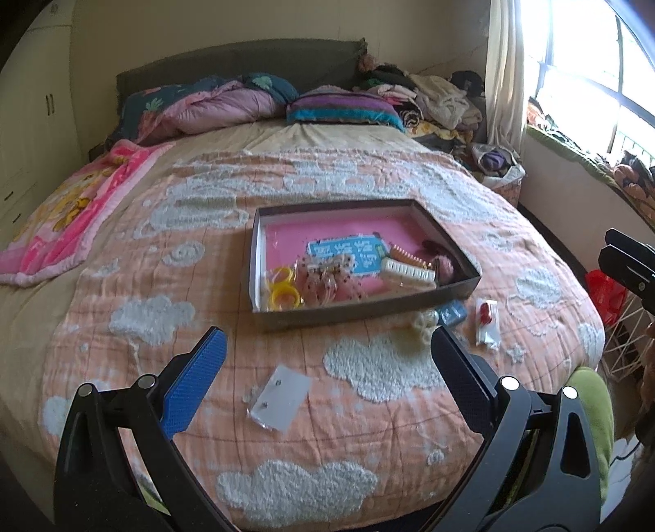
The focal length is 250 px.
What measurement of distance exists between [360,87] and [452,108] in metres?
0.740

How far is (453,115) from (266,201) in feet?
5.411

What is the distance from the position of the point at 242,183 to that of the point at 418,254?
1.428ft

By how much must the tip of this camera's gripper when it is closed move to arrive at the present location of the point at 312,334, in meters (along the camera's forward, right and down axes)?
(0.152, -0.016, 0.050)

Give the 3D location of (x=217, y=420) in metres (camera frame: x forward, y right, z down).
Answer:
(0.198, -0.110, 0.159)

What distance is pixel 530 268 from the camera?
1.253ft

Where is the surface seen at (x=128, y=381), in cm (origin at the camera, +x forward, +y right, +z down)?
(20.6, -23.8, 14.5)

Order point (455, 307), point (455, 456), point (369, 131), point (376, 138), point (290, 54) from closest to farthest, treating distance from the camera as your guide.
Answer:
point (455, 456) < point (455, 307) < point (376, 138) < point (369, 131) < point (290, 54)

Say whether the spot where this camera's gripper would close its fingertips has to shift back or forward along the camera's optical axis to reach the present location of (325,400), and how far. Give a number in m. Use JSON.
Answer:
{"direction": "forward", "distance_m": 0.096}

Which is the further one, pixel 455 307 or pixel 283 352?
pixel 455 307

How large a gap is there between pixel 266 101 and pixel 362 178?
2.988 feet

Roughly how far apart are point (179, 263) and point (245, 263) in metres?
0.114

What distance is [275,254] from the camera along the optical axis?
15.15 inches

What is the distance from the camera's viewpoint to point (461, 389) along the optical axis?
0.245 ft

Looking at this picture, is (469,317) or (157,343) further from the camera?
(469,317)

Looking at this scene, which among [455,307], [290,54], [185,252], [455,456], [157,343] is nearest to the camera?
[455,456]

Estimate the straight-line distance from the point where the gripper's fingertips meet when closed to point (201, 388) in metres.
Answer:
0.072

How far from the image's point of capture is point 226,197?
1.632 feet

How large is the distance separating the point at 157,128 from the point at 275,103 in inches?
25.45

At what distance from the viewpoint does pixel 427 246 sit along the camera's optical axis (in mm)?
389

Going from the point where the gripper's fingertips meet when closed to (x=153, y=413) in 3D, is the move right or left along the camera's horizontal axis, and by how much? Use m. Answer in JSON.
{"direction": "left", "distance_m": 0.048}

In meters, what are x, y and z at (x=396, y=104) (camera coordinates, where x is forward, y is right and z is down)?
(1.431, 0.472, -1.065)

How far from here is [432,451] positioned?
7.33 inches

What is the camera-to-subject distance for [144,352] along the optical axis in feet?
0.769

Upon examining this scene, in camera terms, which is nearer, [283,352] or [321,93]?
[283,352]

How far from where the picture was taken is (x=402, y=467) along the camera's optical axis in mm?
179

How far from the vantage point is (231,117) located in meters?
1.095
